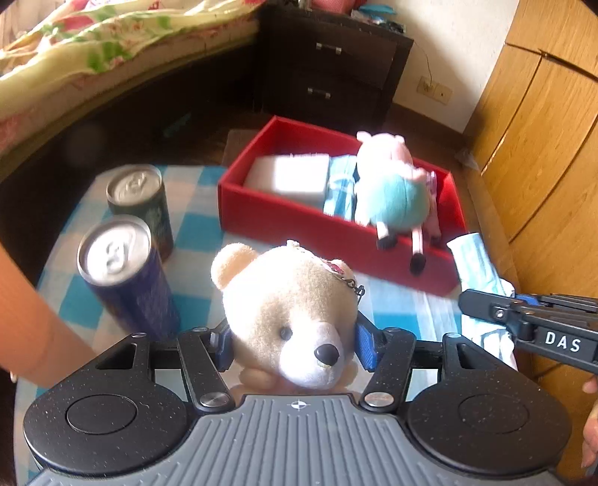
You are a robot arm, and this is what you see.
- Farther one, pixel <71, 143> or pixel <162, 230>?
- Pixel <71, 143>
- Of pixel <185, 60> and pixel <422, 112>, which has the smaller depth?
- Pixel <185, 60>
- what's the real distance pixel <162, 230> to pixel <240, 132>
In centimeters, please. Round it.
- 32 centimetres
- Pixel <333, 62> is how far from the camera (centimeters)? Round it.
- 84 centimetres
- Estimate, in the real 3D scene, the distance from pixel <185, 60> to pixel <71, 143>. In centimeters, please. Round it.
- 38 centimetres
- Is pixel <444, 109> at a shallower depth than pixel <240, 132>? True or false?
- False
